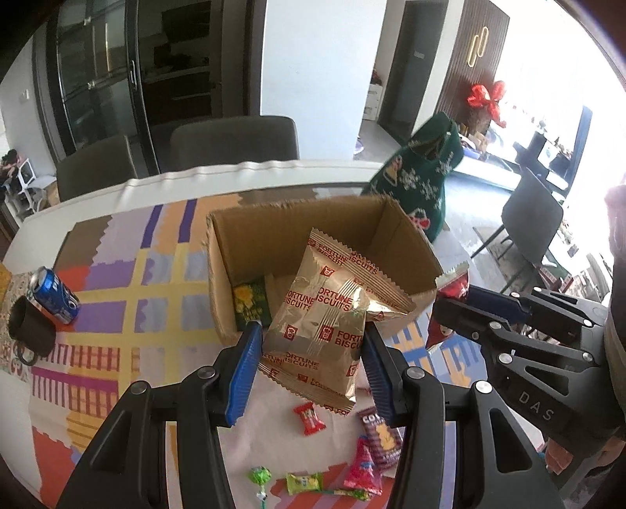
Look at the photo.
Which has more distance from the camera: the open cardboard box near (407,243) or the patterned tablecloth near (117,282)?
The patterned tablecloth is more distant.
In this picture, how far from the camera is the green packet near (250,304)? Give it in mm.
The green packet near (250,304) sits about 322 millimetres away.
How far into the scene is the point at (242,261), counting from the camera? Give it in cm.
The depth is 31.9 centimetres.
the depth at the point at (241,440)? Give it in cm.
23.1 centimetres or so.
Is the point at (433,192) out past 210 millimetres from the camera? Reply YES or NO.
YES
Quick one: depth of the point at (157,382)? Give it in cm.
The camera is 25.4 centimetres from the point at (157,382).
